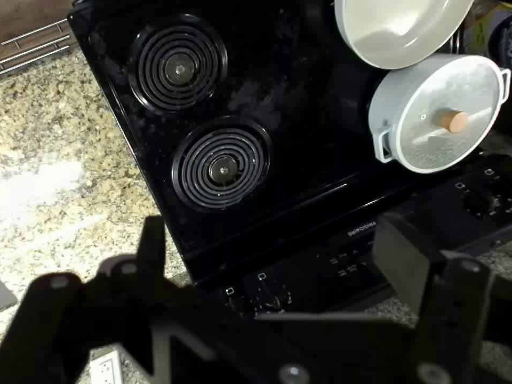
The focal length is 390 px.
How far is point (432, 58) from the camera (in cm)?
78.5
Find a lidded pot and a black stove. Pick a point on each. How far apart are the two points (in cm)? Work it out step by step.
Lidded pot: at (437, 135), depth ≈ 83.4 cm
Black stove: at (298, 117), depth ≈ 84.2 cm
Offset in the image plane ≈ 29.5 cm
Depth offset = 84.2 - 83.4 = 0.8 cm
Distance = √(offset in the image plane² + depth offset²) = √(29.5² + 0.8²) = 29.5 cm
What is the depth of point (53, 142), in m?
0.77
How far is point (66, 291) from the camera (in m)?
0.10
